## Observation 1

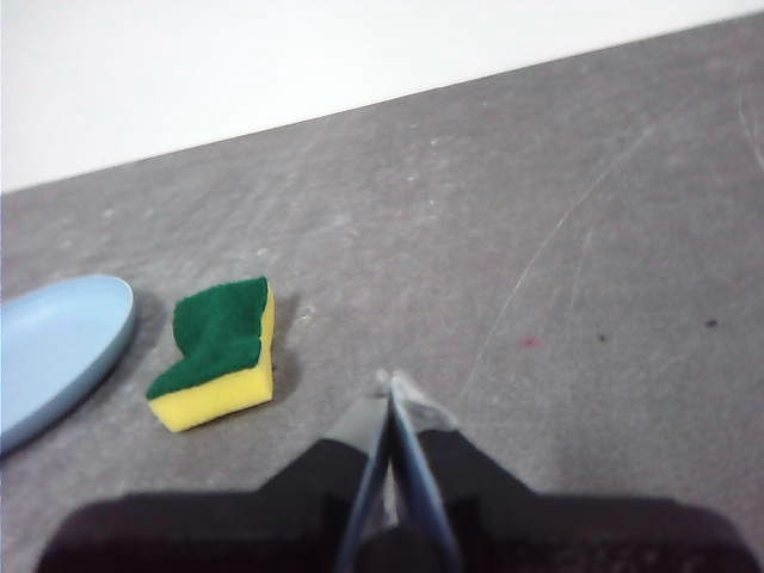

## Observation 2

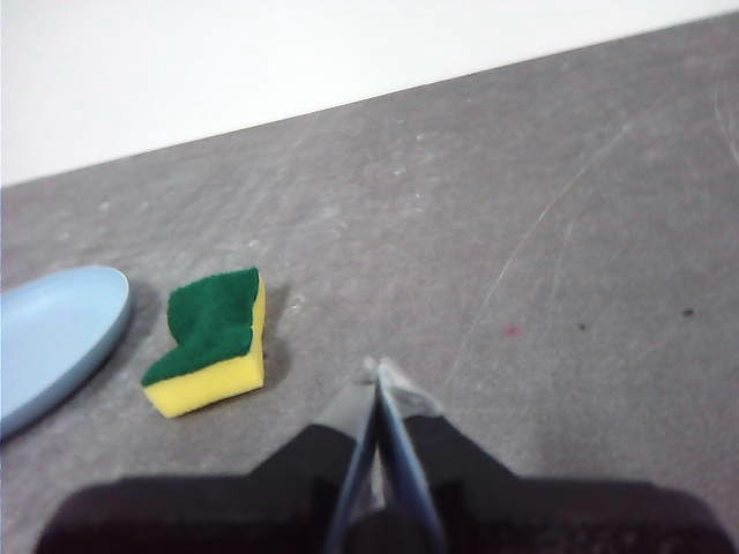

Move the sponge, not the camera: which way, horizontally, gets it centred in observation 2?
right

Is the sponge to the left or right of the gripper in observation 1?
left

